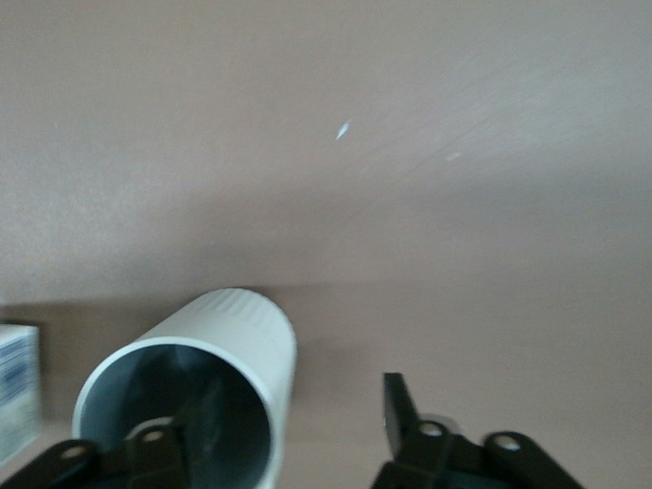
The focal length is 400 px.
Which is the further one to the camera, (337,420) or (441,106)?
(337,420)

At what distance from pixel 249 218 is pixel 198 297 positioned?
5.8 cm

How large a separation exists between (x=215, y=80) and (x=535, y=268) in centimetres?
21.5

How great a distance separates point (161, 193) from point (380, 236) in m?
0.13

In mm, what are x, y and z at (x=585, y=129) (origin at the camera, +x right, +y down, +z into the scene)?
(146, -66, 221)

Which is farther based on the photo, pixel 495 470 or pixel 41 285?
pixel 41 285

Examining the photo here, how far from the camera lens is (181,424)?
12.0 cm

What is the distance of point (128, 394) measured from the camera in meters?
0.18

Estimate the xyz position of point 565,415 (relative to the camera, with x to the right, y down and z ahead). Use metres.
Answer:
(0.148, 0.105, 0.243)

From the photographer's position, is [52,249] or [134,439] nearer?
[134,439]

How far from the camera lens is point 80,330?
0.788 feet

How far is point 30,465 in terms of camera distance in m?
0.10

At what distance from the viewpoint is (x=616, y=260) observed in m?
0.23

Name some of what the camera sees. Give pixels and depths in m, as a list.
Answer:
- cup (246, 326): 0.184 m

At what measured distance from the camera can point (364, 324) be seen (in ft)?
0.78

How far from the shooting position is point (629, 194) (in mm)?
225

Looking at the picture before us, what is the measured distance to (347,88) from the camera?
22.1 cm

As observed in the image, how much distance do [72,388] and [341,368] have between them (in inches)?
6.69
